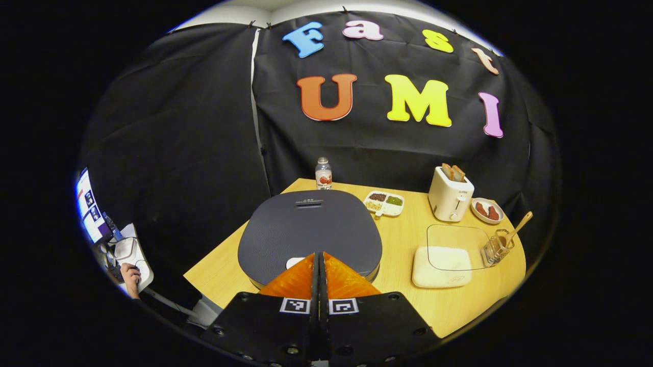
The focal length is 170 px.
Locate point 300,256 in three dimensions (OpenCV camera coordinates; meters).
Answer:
(-0.028, 0.091, 0.166)

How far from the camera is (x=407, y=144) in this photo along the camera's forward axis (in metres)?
0.678

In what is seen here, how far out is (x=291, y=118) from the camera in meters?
0.775

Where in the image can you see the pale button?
(294, 262)

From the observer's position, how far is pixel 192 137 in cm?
55.9

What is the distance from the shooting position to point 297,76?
0.659 m

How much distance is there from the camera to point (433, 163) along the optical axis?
674 mm

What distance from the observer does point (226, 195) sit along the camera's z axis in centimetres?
80.3

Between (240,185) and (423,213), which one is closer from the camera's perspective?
(423,213)

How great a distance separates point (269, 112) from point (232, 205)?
2.101 ft

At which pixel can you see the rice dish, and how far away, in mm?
(442, 265), 265 mm

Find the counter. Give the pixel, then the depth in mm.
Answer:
(403,239), 412 mm

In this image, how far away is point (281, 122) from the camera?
31.35 inches

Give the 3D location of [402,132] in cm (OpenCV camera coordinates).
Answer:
(35.6, -27.7, 66.1)

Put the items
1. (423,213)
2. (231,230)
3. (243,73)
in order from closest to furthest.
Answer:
(423,213), (243,73), (231,230)

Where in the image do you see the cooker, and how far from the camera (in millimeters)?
[310, 232], 200 millimeters

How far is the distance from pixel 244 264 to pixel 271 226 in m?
0.075

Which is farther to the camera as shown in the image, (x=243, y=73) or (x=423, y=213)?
(x=243, y=73)

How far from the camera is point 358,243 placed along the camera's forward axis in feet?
0.588

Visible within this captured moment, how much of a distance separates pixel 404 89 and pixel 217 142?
96.5 cm

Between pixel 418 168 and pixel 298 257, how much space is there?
2.474 ft
